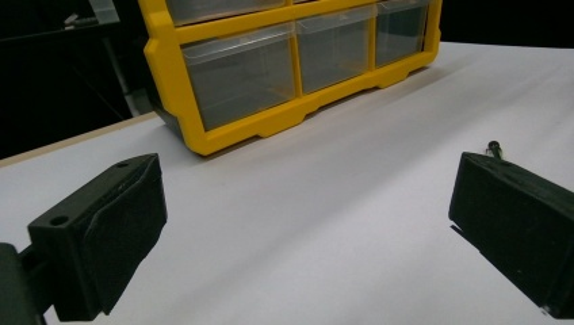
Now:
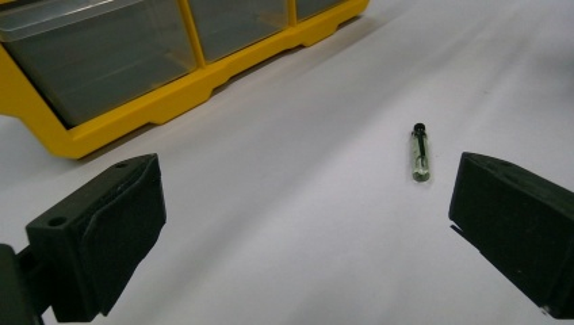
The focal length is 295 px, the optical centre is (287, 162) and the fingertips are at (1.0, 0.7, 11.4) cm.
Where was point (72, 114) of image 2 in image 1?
[208, 121]
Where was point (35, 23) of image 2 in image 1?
[205, 55]
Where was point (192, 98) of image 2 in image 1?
[290, 119]
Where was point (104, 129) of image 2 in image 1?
[228, 135]
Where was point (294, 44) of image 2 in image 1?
[371, 85]
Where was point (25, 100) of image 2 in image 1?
[187, 106]
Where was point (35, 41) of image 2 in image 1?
[201, 67]
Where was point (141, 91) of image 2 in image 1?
[253, 111]
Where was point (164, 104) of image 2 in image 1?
[269, 122]
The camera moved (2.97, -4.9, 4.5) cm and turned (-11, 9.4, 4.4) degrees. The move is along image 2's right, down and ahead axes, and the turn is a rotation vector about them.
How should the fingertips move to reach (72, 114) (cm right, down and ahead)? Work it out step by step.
Match in image 1: (208, 121)
Lens distortion: small
Corrected for the turn = (208, 121) rotated by (11, -9.4, -4.4) degrees = (142, 65)
Disparity in x = 142 - 72 = 70 px
Pixels from centre = 142 - 287 = -145 px
Depth = (focal length * move right - pixels from centre * move ahead) / disparity = (295 * 2.97 - (-145) * 4.5) / 70 = (876.15 - (-652.5)) / 70 = 1528.65 / 70 = 21.8 cm
Right of the camera = (x - centre x) * depth / focal length = (72 - 287) * 21.8 / 295 = -15.9 cm
Down from the camera = (y - centre y) * depth / focal length = (114 - 162) * 21.8 / 295 = -3.5 cm
Offset = (right, down, depth) - fingertips = (-15.9, -3.5, 21.8) - (1.0, 0.7, 11.4) = (-16.9, -4.2, 10.4) cm
Is that point where the fingertips would close? no
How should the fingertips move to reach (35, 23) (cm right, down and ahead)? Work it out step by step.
Match in image 1: (205, 55)
Lens distortion: small
Corrected for the turn = (205, 55) rotated by (11, -9.4, -4.4) degrees = (126, -15)
Disparity in x = 126 - 35 = 91 px
Pixels from centre = 126 - 287 = -161 px
Depth = (focal length * move right - pixels from centre * move ahead) / disparity = (295 * 2.97 - (-161) * 4.5) / 91 = (876.15 - (-724.5)) / 91 = 1600.65 / 91 = 17.6 cm
Right of the camera = (x - centre x) * depth / focal length = (35 - 287) * 17.6 / 295 = -15.0 cm
Down from the camera = (y - centre y) * depth / focal length = (23 - 162) * 17.6 / 295 = -8.3 cm
Offset = (right, down, depth) - fingertips = (-15.0, -8.3, 17.6) - (1.0, 0.7, 11.4) = (-16.0, -9.0, 6.2) cm
Is that point where the fingertips would close? no
